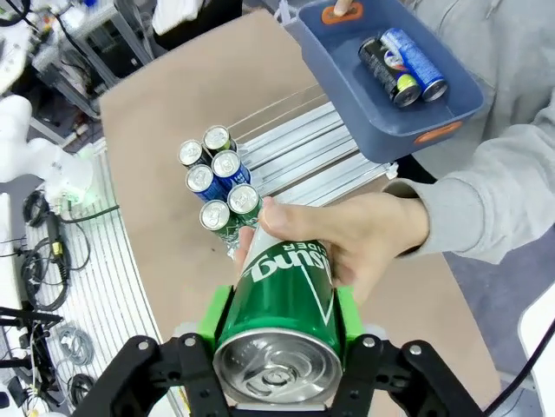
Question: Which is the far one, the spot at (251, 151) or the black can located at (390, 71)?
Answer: It would be the spot at (251, 151).

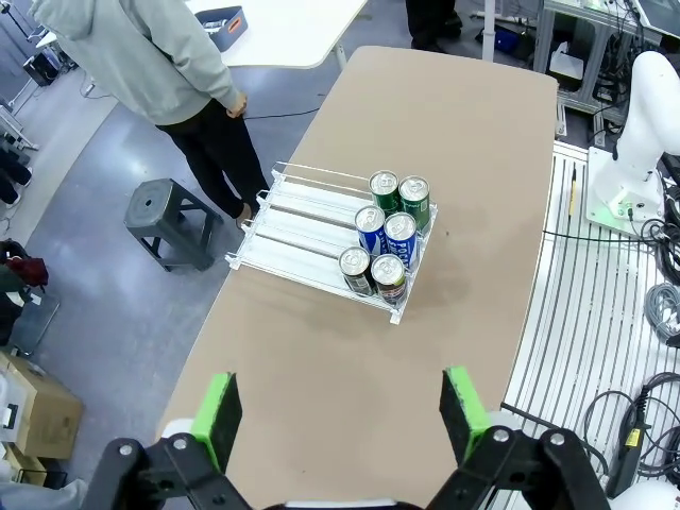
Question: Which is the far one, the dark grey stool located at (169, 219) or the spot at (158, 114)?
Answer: It would be the dark grey stool located at (169, 219).

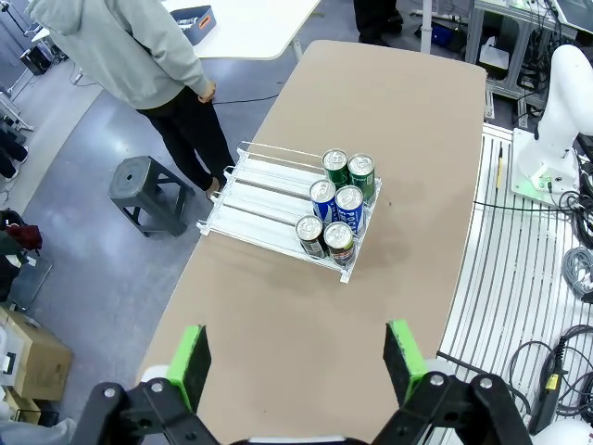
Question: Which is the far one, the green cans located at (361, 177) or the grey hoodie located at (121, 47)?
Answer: It would be the grey hoodie.

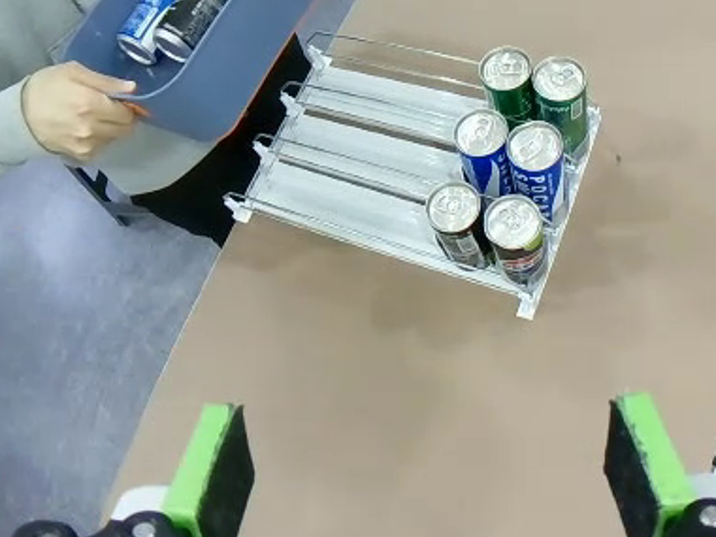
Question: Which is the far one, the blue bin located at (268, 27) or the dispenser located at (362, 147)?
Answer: It would be the dispenser.

